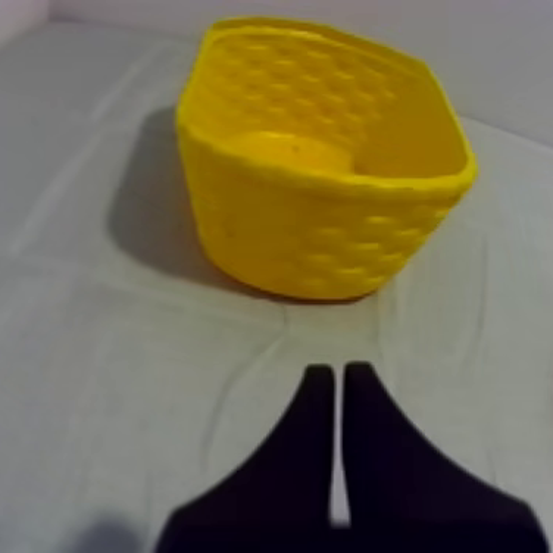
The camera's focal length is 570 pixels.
the basket physical width:
6.8 inches
